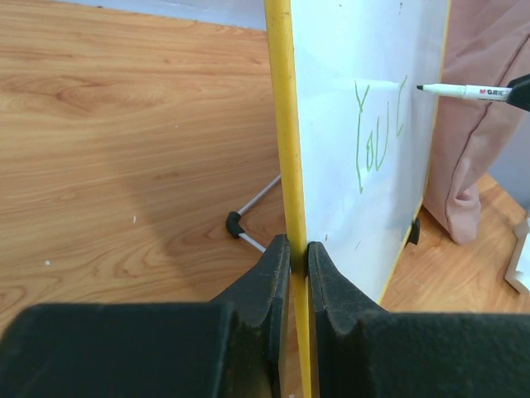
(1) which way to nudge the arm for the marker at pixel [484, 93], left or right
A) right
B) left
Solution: A
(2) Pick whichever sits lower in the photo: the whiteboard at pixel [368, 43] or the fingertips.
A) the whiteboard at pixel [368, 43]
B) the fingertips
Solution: B
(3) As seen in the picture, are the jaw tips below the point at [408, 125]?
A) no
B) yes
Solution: B
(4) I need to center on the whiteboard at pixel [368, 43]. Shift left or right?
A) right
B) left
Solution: A
